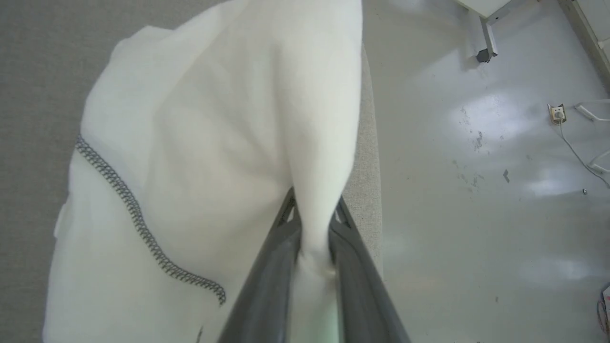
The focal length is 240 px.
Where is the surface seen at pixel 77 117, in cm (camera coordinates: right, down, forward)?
(-13.6, -3.2, 13.6)

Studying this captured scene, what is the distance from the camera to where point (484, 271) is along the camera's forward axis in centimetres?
80.4

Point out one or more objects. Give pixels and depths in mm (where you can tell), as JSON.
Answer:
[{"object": "grey floor", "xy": [477, 190], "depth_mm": 869}, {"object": "garment", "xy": [214, 143]}]

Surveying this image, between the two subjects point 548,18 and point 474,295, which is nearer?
point 474,295

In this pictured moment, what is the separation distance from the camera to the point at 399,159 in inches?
29.49

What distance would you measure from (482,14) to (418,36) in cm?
36.7

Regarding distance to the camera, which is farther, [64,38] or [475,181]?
[475,181]

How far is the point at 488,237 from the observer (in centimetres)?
84.7

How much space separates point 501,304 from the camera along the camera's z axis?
808 millimetres

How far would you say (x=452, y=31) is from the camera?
1.018m

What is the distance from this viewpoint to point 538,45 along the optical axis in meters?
1.395

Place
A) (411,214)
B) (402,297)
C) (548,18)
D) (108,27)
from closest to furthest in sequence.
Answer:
(108,27) → (402,297) → (411,214) → (548,18)

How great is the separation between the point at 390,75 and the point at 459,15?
64.6cm

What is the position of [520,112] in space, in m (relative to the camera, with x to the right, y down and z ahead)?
(1.068, -0.293, 1.119)

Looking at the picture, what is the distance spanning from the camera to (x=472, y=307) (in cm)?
74.8

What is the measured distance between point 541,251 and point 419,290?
29.63 inches

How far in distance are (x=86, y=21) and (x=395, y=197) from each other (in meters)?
0.728

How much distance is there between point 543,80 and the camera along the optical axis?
1.311 m
